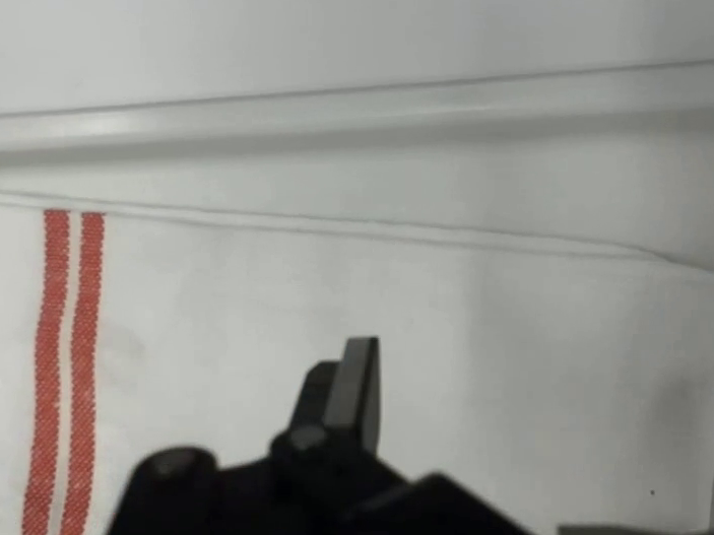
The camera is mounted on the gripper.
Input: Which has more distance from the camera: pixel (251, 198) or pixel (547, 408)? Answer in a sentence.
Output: Pixel (251, 198) lies farther out.
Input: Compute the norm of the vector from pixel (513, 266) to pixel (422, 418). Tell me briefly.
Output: Estimated: 5.9 centimeters.
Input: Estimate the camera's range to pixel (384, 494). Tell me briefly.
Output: Looks like 9.8 centimeters.
